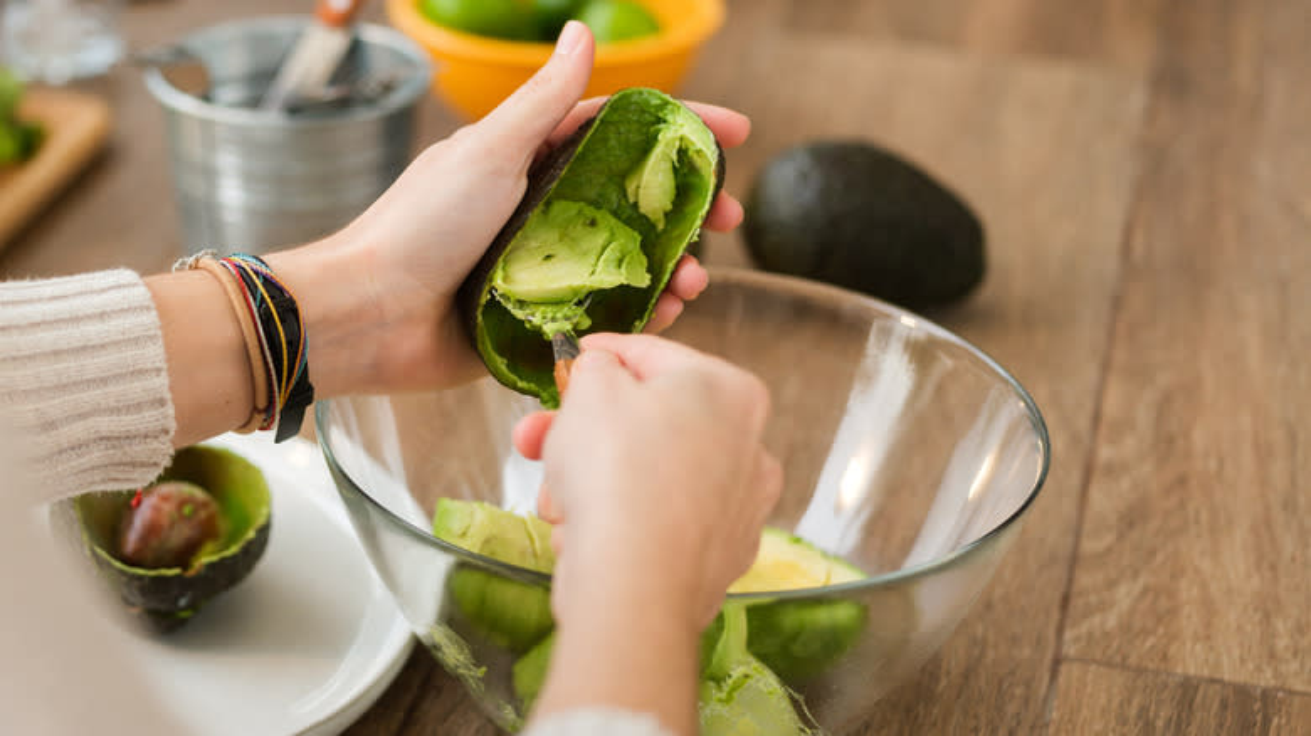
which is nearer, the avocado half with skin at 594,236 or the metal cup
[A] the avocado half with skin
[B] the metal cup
A
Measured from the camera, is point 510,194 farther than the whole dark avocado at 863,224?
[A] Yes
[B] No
B
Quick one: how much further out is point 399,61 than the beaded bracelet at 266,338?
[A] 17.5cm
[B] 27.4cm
B
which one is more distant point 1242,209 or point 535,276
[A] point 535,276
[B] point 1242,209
B
